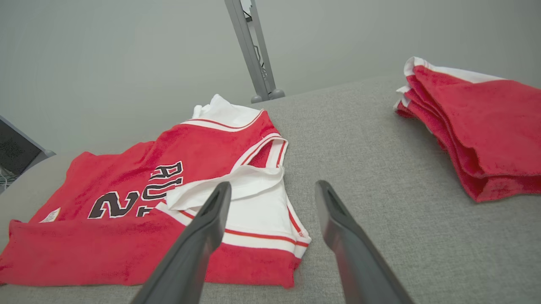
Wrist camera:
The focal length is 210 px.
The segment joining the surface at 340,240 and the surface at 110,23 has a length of 0.751 m.
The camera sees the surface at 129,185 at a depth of 0.298 m.
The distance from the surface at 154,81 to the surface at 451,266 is 0.781 m.
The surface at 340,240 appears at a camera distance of 0.075 m.
